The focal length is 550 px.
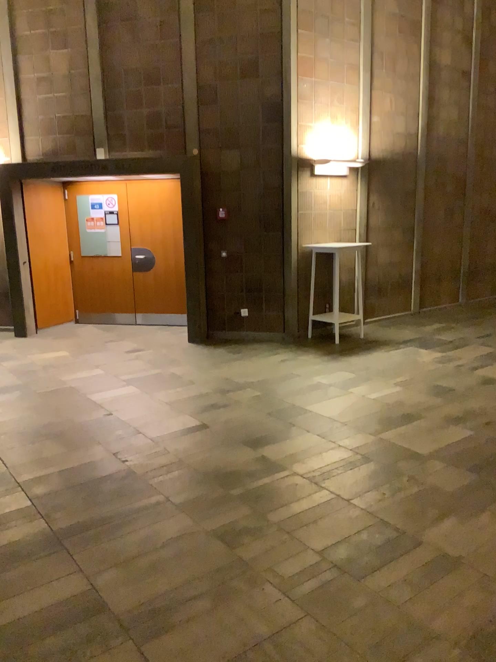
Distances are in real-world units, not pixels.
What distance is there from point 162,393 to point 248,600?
2.79 meters

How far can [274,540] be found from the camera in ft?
8.61

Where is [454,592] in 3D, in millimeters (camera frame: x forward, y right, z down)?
(2242, 847, 1094)

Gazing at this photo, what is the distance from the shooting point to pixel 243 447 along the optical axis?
3.73m

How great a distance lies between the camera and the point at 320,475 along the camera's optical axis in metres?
3.28

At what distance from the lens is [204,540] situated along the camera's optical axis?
2.63 metres

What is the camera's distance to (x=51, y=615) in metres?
2.16

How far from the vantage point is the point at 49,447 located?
3732 mm

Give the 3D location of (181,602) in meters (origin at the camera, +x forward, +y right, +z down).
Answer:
(2.22, -0.27, 1.12)

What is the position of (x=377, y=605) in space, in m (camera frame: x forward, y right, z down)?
(2.18, 0.52, 1.12)

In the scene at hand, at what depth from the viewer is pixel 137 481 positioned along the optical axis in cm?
325

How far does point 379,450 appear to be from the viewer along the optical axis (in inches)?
142

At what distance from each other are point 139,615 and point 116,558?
40 centimetres

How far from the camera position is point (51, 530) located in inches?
108

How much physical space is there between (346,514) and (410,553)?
42cm

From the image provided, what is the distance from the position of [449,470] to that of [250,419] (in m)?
1.53
